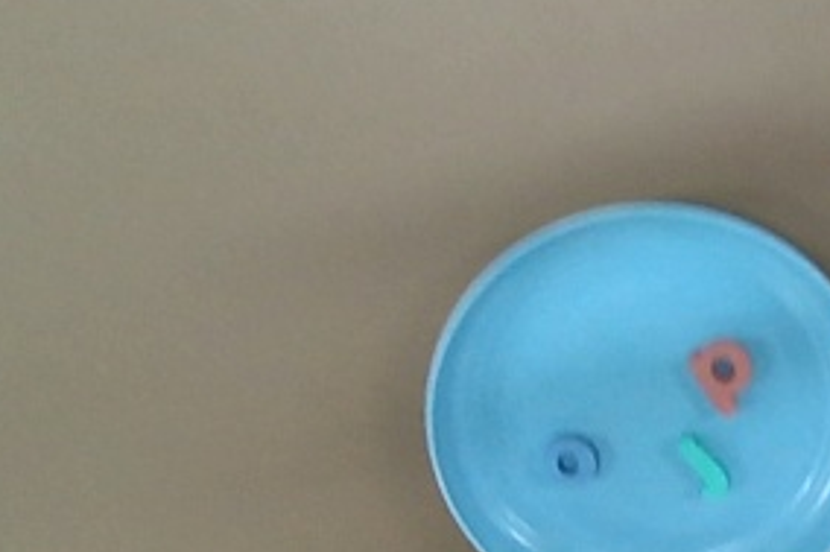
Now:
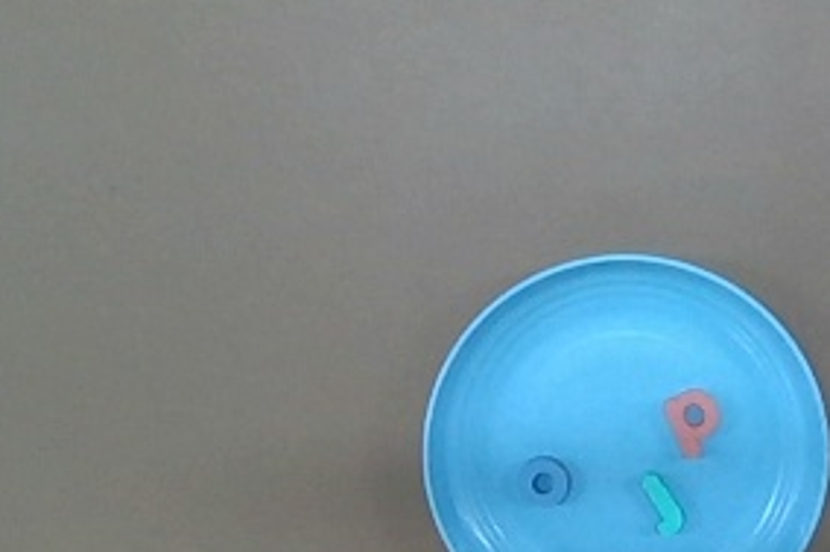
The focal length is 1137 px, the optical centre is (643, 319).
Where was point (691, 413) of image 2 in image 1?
[720, 367]
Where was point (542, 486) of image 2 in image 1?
[567, 465]
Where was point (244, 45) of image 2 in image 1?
[147, 12]
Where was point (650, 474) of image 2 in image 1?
[684, 437]
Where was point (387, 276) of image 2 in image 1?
[358, 255]
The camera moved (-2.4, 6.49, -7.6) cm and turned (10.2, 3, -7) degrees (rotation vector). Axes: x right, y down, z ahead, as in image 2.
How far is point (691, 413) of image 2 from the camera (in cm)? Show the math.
In image 1: (720, 367)
Lens distortion: small
With the camera's turn undone = (720, 367) rotated by (-10.2, -3, 7) degrees = (642, 578)
Disparity in y = 578 - 413 = 165 px
Pixels from centre = 578 - 319 = 259 px
Depth = (focal length * move down - pixels from centre * move ahead) / disparity = (1137 * 6.49 - 259 * (-7.6)) / 165 = (7379.13 - (-1968.4)) / 165 = 9347.53 / 165 = 56.7 cm
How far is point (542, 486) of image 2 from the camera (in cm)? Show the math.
In image 1: (567, 465)
Lens distortion: small
With the camera's turn undone = (567, 465) rotated by (-10.2, -3, 7) degrees = (472, 664)
Disparity in y = 664 - 486 = 178 px
Pixels from centre = 664 - 319 = 345 px
Depth = (focal length * move down - pixels from centre * move ahead) / disparity = (1137 * 6.49 - 345 * (-7.6)) / 178 = (7379.13 - (-2622)) / 178 = 10001.13 / 178 = 56.2 cm
